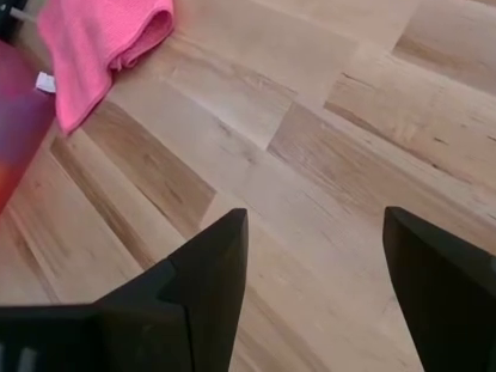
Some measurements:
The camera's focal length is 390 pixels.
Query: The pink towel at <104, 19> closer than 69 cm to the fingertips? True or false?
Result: True.
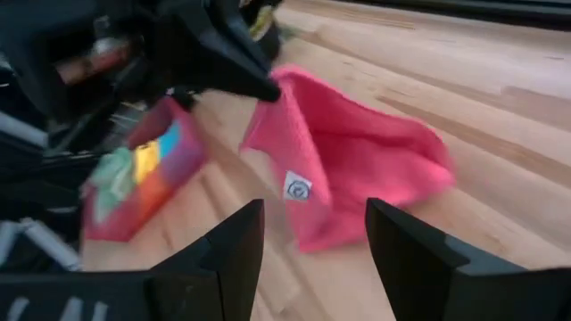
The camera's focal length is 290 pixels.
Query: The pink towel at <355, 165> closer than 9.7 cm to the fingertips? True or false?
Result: False.
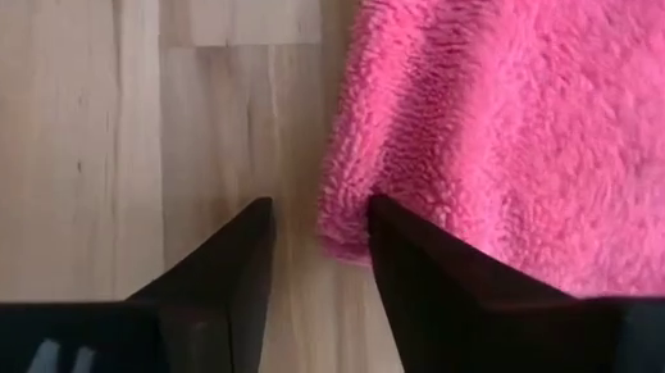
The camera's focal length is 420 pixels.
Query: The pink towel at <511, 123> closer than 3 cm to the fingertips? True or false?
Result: False.
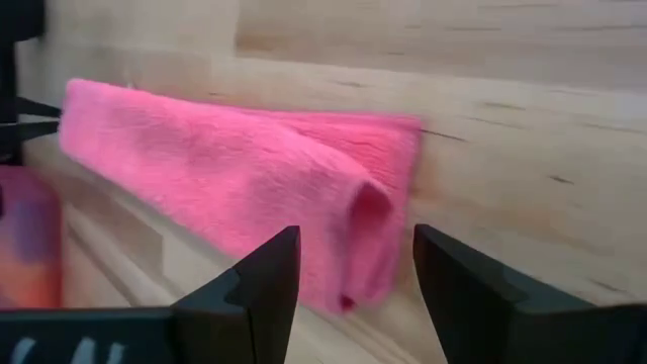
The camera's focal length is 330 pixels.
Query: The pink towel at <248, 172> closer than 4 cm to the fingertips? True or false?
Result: False.
